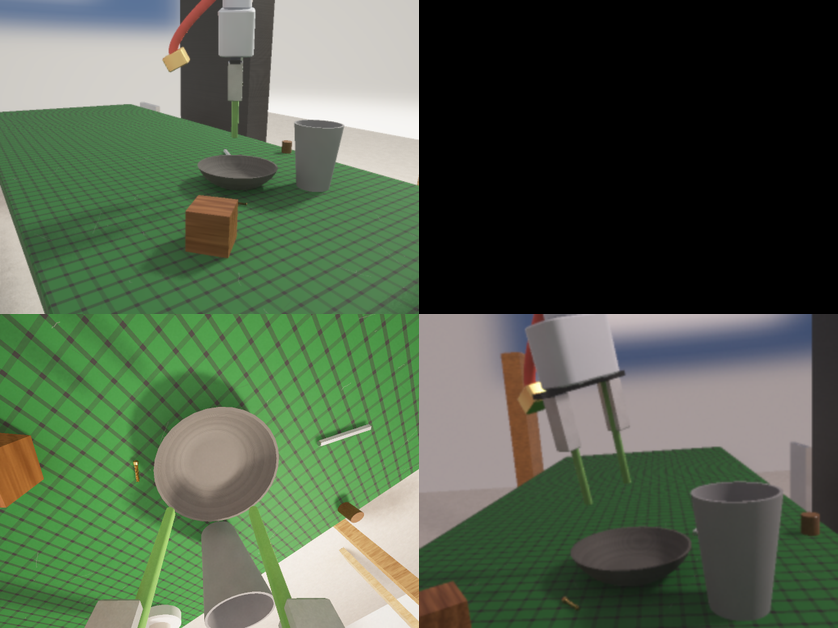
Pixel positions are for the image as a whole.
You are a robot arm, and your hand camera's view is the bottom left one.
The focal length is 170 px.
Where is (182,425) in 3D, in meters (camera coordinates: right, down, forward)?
(-0.026, -0.043, 0.165)

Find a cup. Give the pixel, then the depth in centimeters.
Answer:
(231,581), 18.2 centimeters

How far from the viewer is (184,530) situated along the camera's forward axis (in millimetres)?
269

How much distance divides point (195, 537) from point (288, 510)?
0.162 metres

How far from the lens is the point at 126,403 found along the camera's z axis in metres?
0.175

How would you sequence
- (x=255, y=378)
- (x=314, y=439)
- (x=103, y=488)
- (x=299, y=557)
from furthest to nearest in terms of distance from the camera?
(x=299, y=557), (x=314, y=439), (x=103, y=488), (x=255, y=378)

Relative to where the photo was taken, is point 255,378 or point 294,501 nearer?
point 255,378

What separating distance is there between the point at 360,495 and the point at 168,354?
0.370 meters

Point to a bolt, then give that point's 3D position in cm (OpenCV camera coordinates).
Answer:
(136,469), at (-8.6, -0.1, 20.5)

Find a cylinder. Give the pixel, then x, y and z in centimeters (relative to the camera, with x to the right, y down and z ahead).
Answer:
(350,512), at (23.6, 6.9, 28.9)

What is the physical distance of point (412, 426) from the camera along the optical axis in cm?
25.5

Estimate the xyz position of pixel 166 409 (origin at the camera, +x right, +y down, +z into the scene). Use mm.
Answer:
(-46, -65, 185)

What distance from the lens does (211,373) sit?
6.96 inches

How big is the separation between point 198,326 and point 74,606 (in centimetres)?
45.9

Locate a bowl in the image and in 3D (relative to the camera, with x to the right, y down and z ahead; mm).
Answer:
[216,464], at (9, -9, 221)

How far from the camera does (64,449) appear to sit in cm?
18.5

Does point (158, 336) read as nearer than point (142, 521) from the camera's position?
Yes

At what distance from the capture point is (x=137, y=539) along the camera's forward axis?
26.0 centimetres

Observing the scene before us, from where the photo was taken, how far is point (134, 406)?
17.8 cm

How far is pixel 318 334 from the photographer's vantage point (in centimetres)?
17.8

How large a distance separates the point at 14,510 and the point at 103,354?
0.688ft
